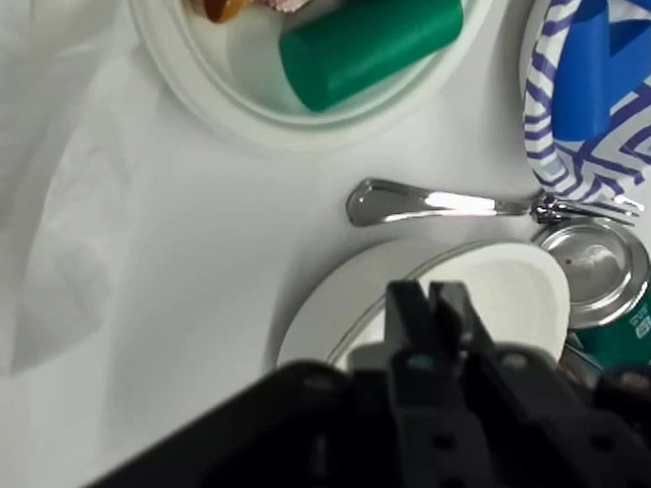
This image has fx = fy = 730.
In this picture, how far from the camera is the spot at pixel (x=151, y=422)? Give it in inches. Answer: Around 12 inches.
Find a shallow round white bowl. Give the pixel, then the depth in inches. Answer: (x=286, y=135), 11 inches
Locate a silver fork and estimate the distance from the camera (inches). Answer: (x=445, y=204), 14 inches
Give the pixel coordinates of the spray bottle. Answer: I don't see any spray bottle in this image.
Give the pixel coordinates of the green can. Answer: (x=628, y=324)
Find the depth of the spot at pixel (x=508, y=260). Give it in inches. Answer: Around 11 inches.
